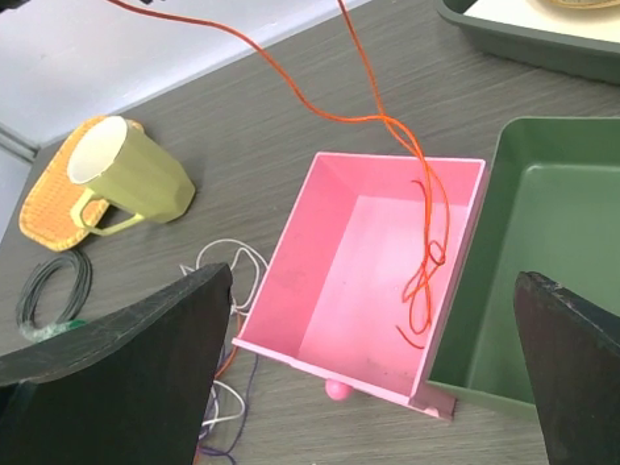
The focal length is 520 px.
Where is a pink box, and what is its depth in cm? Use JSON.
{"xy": [329, 308], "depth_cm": 43.5}
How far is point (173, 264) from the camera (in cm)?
56.0
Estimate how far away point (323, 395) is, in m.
0.404
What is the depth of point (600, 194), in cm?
37.5
